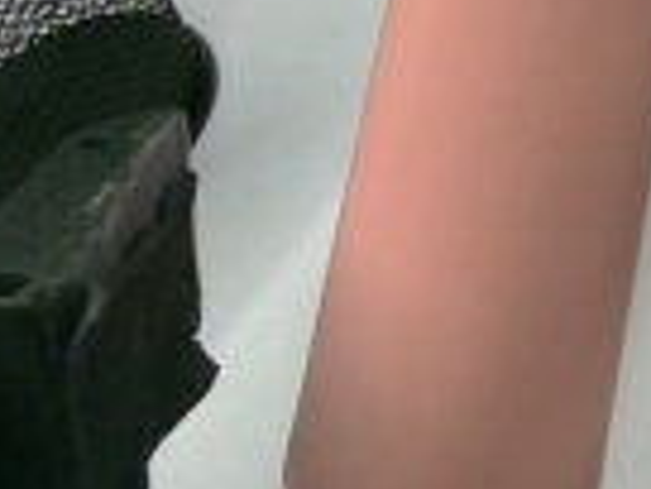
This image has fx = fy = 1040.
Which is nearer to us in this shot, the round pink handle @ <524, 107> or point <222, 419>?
The nearer one is the round pink handle @ <524, 107>.
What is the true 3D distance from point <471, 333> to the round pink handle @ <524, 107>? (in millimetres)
Roughly 20 mm.
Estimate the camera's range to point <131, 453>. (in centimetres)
Roughly 8.8 cm.
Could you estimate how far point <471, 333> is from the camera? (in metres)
Approximately 0.089 m.
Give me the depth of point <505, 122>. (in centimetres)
Somewhere near 9.0 cm.
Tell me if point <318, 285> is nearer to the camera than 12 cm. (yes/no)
No.
